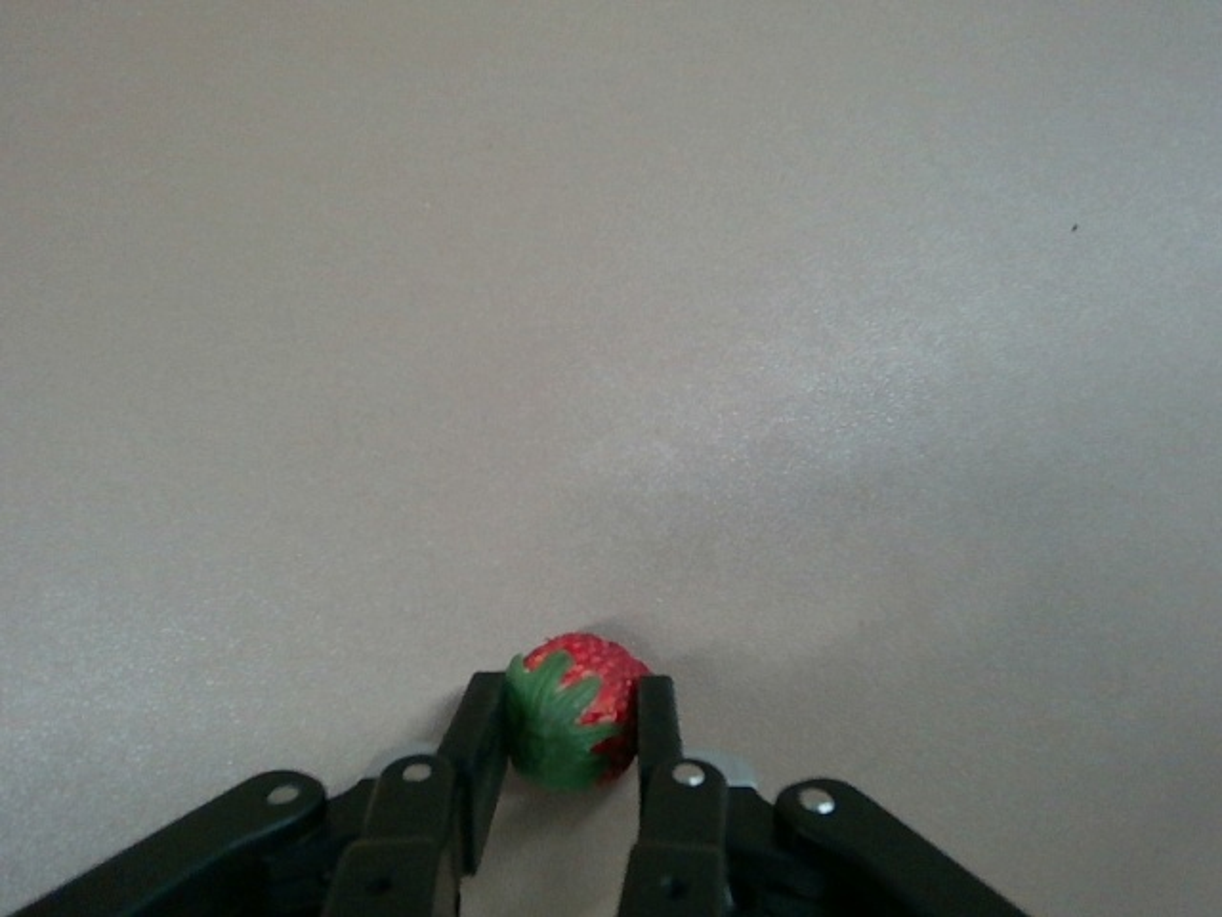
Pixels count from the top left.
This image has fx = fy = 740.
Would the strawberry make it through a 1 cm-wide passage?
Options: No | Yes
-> No
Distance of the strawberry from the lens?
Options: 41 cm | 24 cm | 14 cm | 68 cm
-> 14 cm
